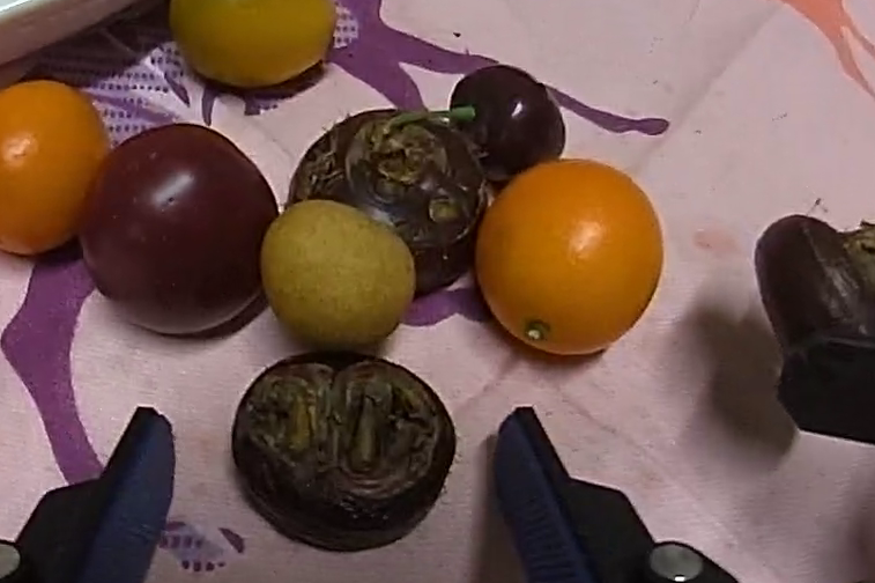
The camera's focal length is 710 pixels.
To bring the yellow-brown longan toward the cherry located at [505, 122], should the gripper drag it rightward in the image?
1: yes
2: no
1
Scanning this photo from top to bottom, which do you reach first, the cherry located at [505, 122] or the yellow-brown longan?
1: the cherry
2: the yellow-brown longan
1
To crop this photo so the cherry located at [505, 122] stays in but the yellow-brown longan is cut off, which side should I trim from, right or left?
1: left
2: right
1
